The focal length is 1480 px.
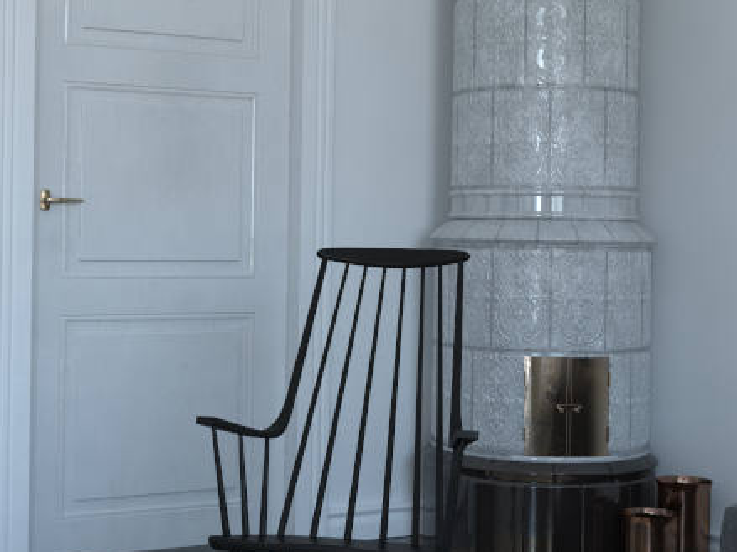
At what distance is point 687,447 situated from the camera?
489 centimetres

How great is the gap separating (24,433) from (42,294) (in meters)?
0.42

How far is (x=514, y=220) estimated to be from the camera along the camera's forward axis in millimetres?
4690

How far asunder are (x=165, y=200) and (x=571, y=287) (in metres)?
1.30

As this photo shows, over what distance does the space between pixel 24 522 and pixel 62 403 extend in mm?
379

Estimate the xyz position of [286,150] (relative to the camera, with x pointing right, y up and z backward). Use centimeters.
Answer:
(-27, 42, -488)

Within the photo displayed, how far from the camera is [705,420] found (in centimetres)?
482

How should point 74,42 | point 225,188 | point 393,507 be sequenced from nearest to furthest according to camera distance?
1. point 74,42
2. point 225,188
3. point 393,507

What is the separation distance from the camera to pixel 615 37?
4.73m

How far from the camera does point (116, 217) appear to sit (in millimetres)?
4554

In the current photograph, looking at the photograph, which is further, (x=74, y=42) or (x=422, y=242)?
(x=422, y=242)

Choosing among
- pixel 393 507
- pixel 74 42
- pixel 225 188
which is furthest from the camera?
pixel 393 507

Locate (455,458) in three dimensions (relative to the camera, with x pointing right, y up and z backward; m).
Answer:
(0.19, -0.39, -3.22)

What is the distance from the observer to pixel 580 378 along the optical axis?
4.65m

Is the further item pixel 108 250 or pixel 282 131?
pixel 282 131

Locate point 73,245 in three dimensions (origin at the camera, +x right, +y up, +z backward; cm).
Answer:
(-91, 9, -449)

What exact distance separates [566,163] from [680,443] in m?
1.01

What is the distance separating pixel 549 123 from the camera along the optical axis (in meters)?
4.67

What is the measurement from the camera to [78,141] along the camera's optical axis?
4.48m

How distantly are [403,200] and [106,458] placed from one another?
4.43ft

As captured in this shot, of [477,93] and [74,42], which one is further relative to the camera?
[477,93]

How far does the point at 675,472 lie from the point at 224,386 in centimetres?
150

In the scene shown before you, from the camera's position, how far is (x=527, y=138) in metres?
4.68
